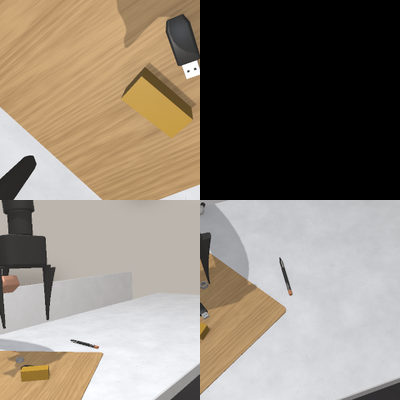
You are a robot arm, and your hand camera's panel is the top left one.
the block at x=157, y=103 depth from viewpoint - 6.4 inches
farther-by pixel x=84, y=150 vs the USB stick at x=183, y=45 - 3.2 inches
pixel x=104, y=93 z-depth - 7.7 inches
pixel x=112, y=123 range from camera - 8.2 inches
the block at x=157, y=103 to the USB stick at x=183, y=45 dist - 1.8 inches
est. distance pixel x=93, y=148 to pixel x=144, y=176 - 2.4 inches
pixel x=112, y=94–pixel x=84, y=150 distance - 2.8 inches
